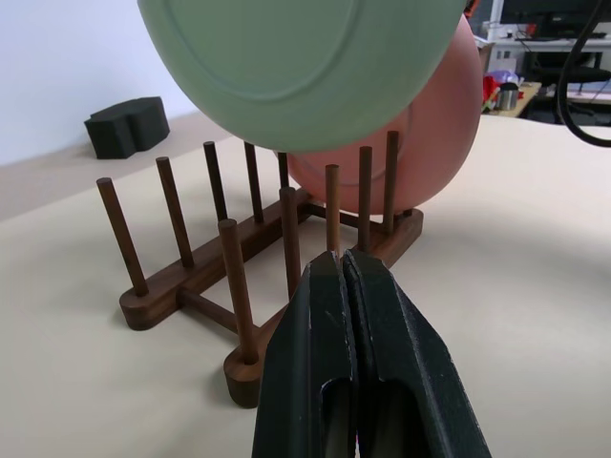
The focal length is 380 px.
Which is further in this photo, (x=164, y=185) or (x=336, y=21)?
(x=164, y=185)

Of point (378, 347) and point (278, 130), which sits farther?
point (278, 130)

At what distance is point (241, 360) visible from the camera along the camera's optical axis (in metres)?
0.184

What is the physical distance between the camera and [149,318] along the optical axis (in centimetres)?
23.1

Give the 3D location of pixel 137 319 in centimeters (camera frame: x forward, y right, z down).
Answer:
(22.8, -10.2, 5.4)

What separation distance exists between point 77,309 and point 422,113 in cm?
26.2

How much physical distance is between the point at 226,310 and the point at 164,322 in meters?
0.044

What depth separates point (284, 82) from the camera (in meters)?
0.188

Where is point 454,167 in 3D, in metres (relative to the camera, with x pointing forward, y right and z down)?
(0.261, 0.104, -0.044)

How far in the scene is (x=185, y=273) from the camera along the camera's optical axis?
25.7 cm

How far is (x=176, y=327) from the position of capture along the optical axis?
0.233 meters

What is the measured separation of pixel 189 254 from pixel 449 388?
0.222 m

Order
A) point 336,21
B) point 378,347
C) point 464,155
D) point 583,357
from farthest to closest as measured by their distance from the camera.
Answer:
point 464,155 → point 583,357 → point 336,21 → point 378,347

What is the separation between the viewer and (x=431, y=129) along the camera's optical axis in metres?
0.243

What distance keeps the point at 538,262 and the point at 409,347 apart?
0.858 feet

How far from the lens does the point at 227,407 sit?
0.181 m

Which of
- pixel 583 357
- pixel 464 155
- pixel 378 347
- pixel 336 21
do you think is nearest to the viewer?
pixel 378 347

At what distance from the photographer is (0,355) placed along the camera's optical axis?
21.6 centimetres

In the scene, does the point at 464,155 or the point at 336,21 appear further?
the point at 464,155

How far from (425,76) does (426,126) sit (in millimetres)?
70

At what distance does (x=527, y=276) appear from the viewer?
261 millimetres

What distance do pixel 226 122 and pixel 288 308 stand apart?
0.176 metres

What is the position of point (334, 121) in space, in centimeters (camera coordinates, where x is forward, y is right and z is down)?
(19.3, 1.5, -5.6)
